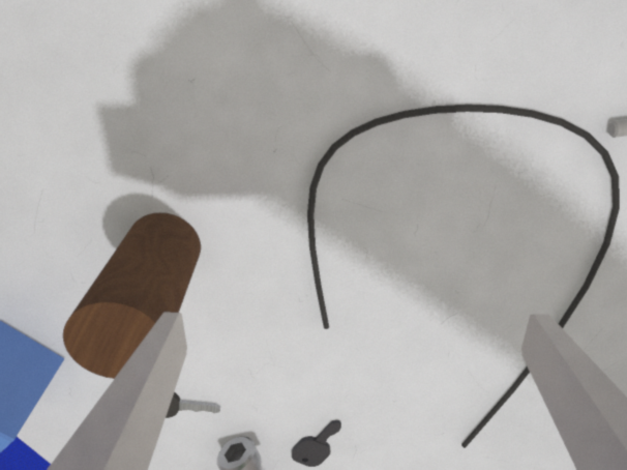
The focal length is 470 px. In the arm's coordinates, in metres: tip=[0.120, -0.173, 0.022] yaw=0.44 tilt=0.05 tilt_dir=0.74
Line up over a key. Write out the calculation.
Key: at (189, 406)
Where the gripper would land: (333, 200)
Error right in the image ≈ -0.084 m
Error up in the image ≈ -0.132 m
Image right, in the arm's axes = (cos(yaw), sin(yaw)) = (cos(0.44), sin(0.44)) = (0.905, 0.426)
Image up, in the arm's axes = (-sin(yaw), cos(yaw)) = (-0.426, 0.905)
Move = error right × image right + error up × image up = -0.084 × (0.905, 0.426) + (-0.132) × (-0.426, 0.905) = (-0.020, -0.155) m
Target = tip + move = (0.120, -0.173) + (-0.020, -0.155) = (0.100, -0.328) m
Length of the move = √((-0.020)² + (-0.155)²) = 0.156 m
Lined up before moving (within 0.02 m)? 0.156 ≥ 0.02, so no
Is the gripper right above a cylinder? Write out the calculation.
Cylinder: at (132, 293)
Where the gripper would land: (333, 200)
Error right in the image ≈ -0.077 m
Error up in the image ≈ -0.006 m
Image right, in the arm's axes = (cos(yaw), sin(yaw)) = (cos(0.44), sin(0.44)) = (0.905, 0.426)
Image up, in the arm's axes = (-sin(yaw), cos(yaw)) = (-0.426, 0.905)
Move = error right × image right + error up × image up = -0.077 × (0.905, 0.426) + (-0.006) × (-0.426, 0.905) = (-0.067, -0.038) m
Target = tip + move = (0.120, -0.173) + (-0.067, -0.038) = (0.053, -0.211) m
Length of the move = √((-0.067)² + (-0.038)²) = 0.077 m
Lined up (within 0.02 m)? 0.077 ≥ 0.02, so no
